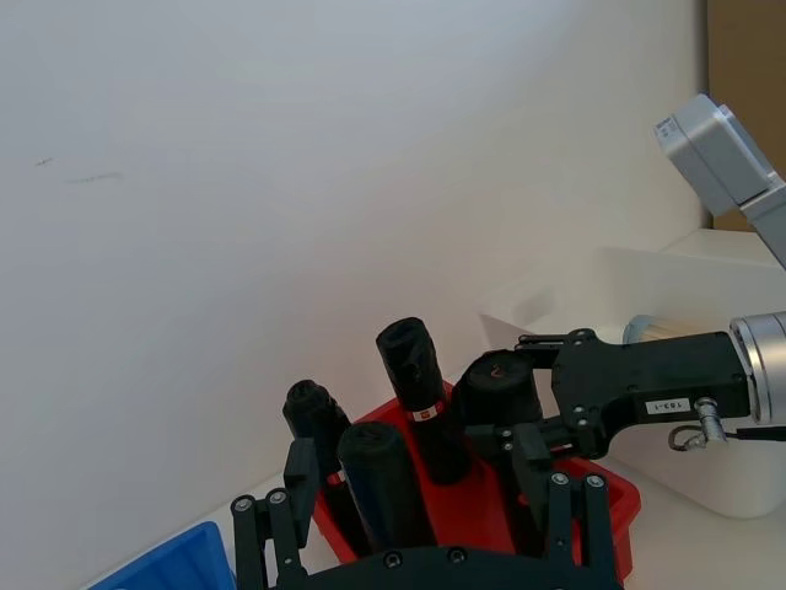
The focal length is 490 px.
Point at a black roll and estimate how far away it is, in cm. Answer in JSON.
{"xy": [375, 457], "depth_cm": 27.1}
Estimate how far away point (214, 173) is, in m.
0.458
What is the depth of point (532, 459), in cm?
16.3
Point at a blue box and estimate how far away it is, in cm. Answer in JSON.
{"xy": [189, 562], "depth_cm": 38.4}
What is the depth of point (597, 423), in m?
0.252
